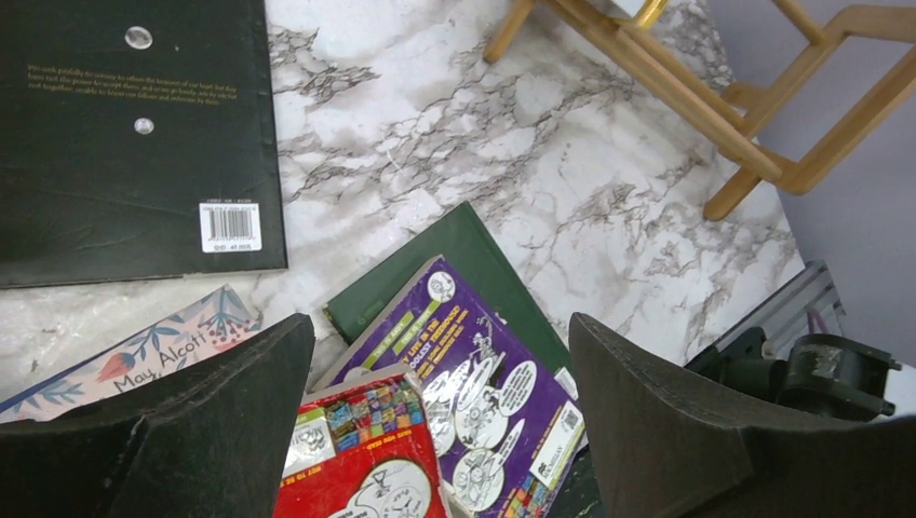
If your eyes travel down the frame, which of the purple cartoon-cover book at pixel (503, 416) or the black book at pixel (142, 182) is the final one they meet? Answer: The purple cartoon-cover book.
Counting sideways only, which of the purple cartoon-cover book at pixel (503, 416) or the black book at pixel (142, 182) sits farther from the left side of the frame? Answer: The purple cartoon-cover book.
Looking at a see-through print of this image from behind, is the purple cartoon-cover book at pixel (503, 416) to the right or left of the red cartoon-cover book at pixel (361, 472)? Answer: Left.
Right or left: which direction should I push the black book at pixel (142, 182) to close its gap with the photo's centre line? Answer: Right.
Which of the black book at pixel (142, 182) or the red cartoon-cover book at pixel (361, 472) sits with a smaller gap to the image's upper border? Answer: The black book.
